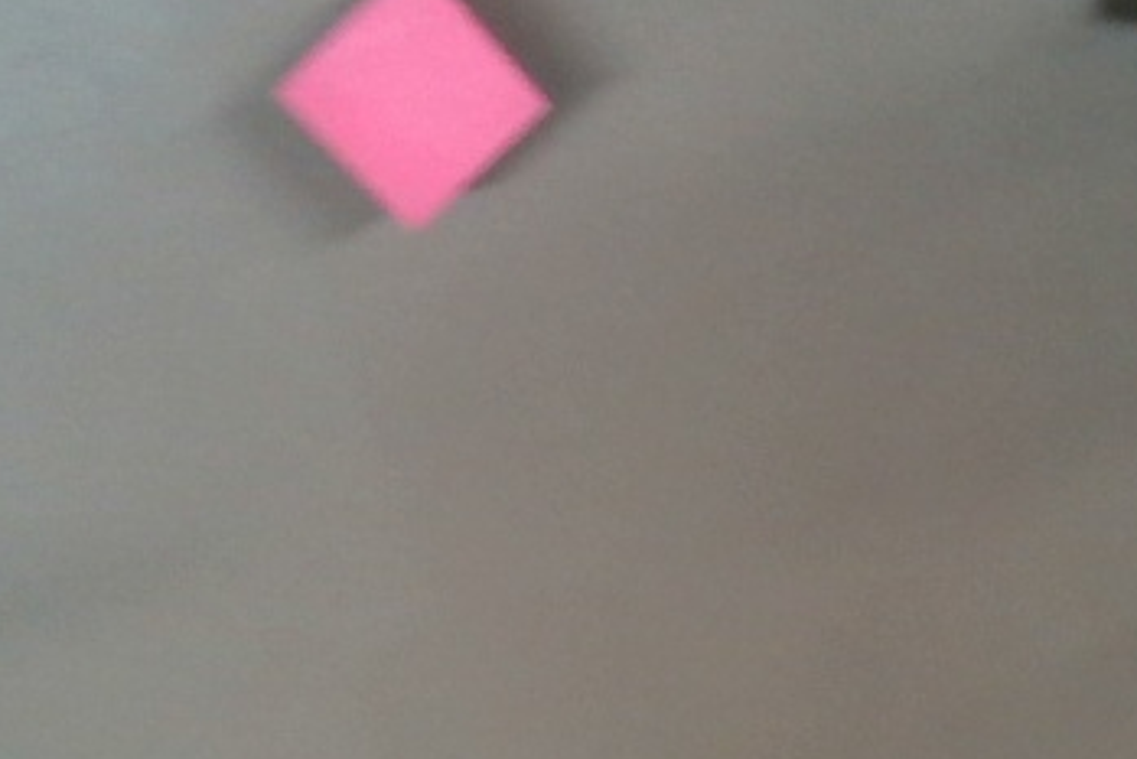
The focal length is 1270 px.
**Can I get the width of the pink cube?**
roughly 61 mm

